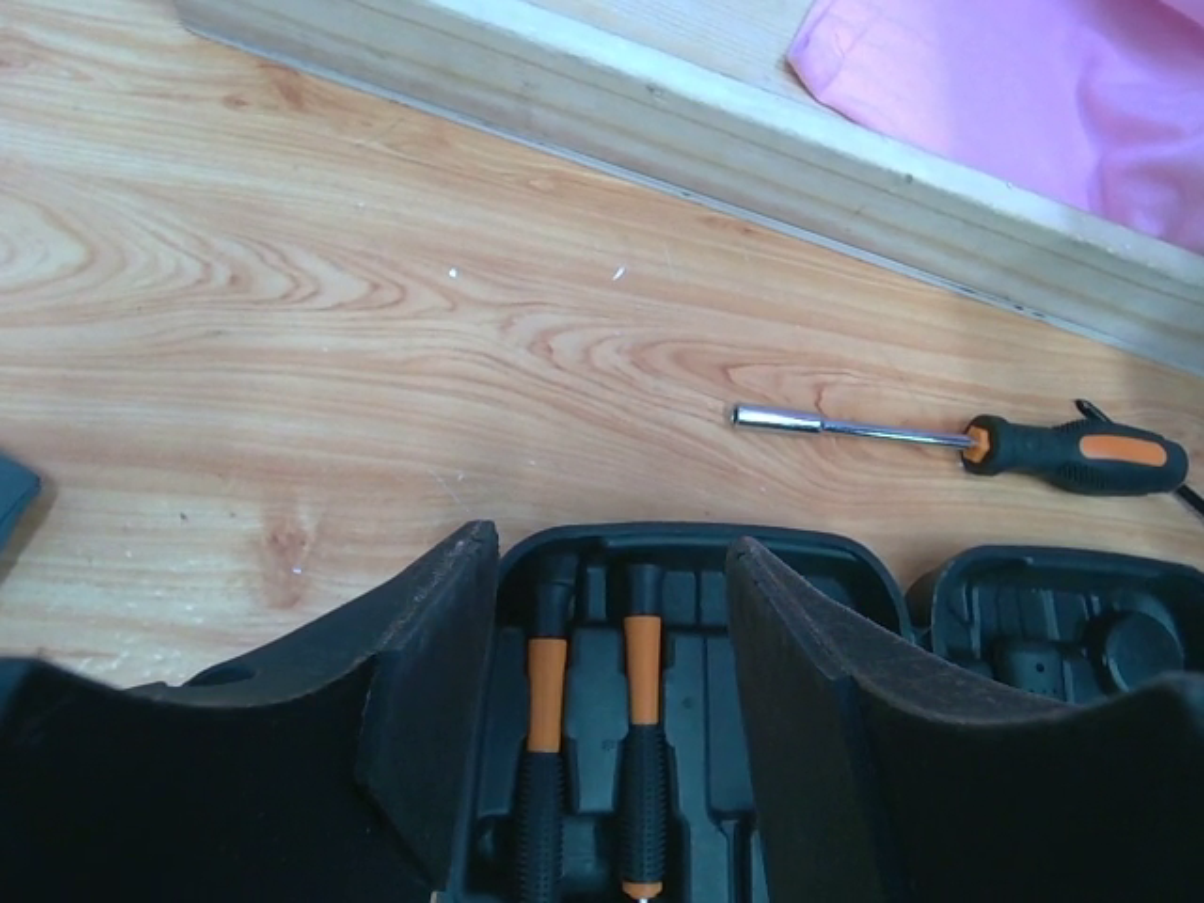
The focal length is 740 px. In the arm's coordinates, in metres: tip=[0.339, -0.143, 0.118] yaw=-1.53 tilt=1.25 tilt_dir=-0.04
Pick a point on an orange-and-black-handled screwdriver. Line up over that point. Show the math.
Orange-and-black-handled screwdriver: at (540, 772)
Where the gripper would land: (545, 608)
Offset right in the image ≈ 0.002 m
Offset up in the image ≈ -0.045 m
Image right, in the arm's axes = (cos(yaw), sin(yaw)) = (cos(-1.53), sin(-1.53)) = (0.041, -0.999)
Image up, in the arm's axes = (-sin(yaw), cos(yaw)) = (0.999, 0.041)
Move = offset right × image right + offset up × image up = 0.002 × (0.041, -0.999) + (-0.045) × (0.999, 0.041) = (-0.045, -0.004) m
Target = tip + move = (0.339, -0.143) + (-0.045, -0.004) = (0.294, -0.147) m
Length of the move = √((-0.045)² + (-0.004)²) = 0.045 m
Already lined up (within 0.02 m)? 0.045 ≥ 0.02, so no
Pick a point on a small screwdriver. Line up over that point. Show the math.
Small screwdriver: at (1080, 456)
Where the gripper would land: (545, 608)
Offset right in the image ≈ 0.211 m
Offset up in the image ≈ 0.074 m
Image right, in the arm's axes = (cos(yaw), sin(yaw)) = (cos(-1.53), sin(-1.53)) = (0.041, -0.999)
Image up, in the arm's axes = (-sin(yaw), cos(yaw)) = (0.999, 0.041)
Move = offset right × image right + offset up × image up = 0.211 × (0.041, -0.999) + 0.074 × (0.999, 0.041) = (0.083, -0.208) m
Target = tip + move = (0.339, -0.143) + (0.083, -0.208) = (0.422, -0.351) m
Length of the move = √(0.083² + (-0.208)²) = 0.224 m
Already lined up (within 0.02 m)? 0.224 ≥ 0.02, so no
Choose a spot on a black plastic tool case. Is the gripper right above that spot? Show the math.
Black plastic tool case: at (712, 828)
Where the gripper would land: (545, 608)
Offset right in the image ≈ 0.055 m
Offset up in the image ≈ -0.059 m
Image right, in the arm's axes = (cos(yaw), sin(yaw)) = (cos(-1.53), sin(-1.53)) = (0.041, -0.999)
Image up, in the arm's axes = (-sin(yaw), cos(yaw)) = (0.999, 0.041)
Move = offset right × image right + offset up × image up = 0.055 × (0.041, -0.999) + (-0.059) × (0.999, 0.041) = (-0.057, -0.057) m
Target = tip + move = (0.339, -0.143) + (-0.057, -0.057) = (0.282, -0.200) m
Length of the move = √((-0.057)² + (-0.057)²) = 0.081 m
Lined up (within 0.02 m)? 0.081 ≥ 0.02, so no
